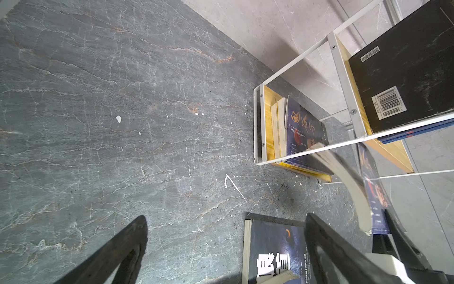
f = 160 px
Direction to move the cover at pixel x=278, y=250 so it's aligned with the gripper (right/left, image frame)? Answer: Left.
which direction should the gripper slide sideways so it gets closer to the darker book at pixel x=402, y=69? Answer: Right.
If the cover at pixel x=278, y=250 were slid to the darker book at pixel x=402, y=69, which way would it move in the image, down or up? Answer: Up.
